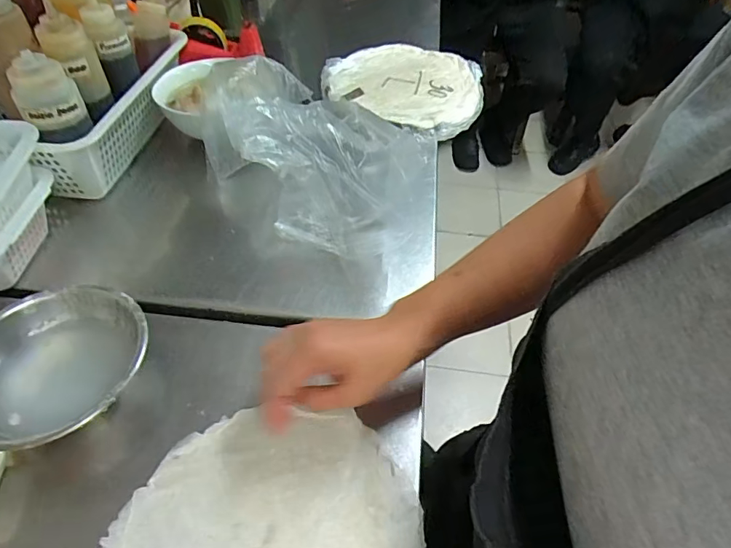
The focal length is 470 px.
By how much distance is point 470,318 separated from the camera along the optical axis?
0.395 metres

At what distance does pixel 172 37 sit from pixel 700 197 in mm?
791

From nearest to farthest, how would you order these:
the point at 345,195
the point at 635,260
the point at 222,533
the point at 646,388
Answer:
the point at 646,388, the point at 635,260, the point at 222,533, the point at 345,195

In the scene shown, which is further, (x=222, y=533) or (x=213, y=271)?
(x=213, y=271)

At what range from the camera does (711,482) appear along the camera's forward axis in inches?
6.10

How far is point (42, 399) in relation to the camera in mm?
411

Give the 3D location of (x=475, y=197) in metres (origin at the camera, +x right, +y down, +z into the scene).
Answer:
(0.467, -0.324, 1.987)

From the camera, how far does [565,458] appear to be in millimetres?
214

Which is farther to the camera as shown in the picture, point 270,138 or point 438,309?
point 270,138

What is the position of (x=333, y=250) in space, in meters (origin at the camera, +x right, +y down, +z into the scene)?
(-0.038, -0.028, 0.544)

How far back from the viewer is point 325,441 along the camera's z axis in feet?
1.324

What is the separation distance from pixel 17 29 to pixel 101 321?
356mm

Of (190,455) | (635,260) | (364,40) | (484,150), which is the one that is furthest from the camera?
(484,150)

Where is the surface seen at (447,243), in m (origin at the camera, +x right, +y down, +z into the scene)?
(0.316, -0.120, 1.800)

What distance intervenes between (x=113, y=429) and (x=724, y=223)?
47.3cm

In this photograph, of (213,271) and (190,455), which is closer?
(190,455)

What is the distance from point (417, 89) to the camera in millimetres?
801

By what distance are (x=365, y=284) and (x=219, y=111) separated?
28.7 cm

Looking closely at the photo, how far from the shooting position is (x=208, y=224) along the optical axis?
2.268ft

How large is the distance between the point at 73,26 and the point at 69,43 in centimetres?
2.0

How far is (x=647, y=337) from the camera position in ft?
0.635

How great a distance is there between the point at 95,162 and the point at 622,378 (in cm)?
59.7

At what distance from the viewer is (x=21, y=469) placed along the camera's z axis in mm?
397
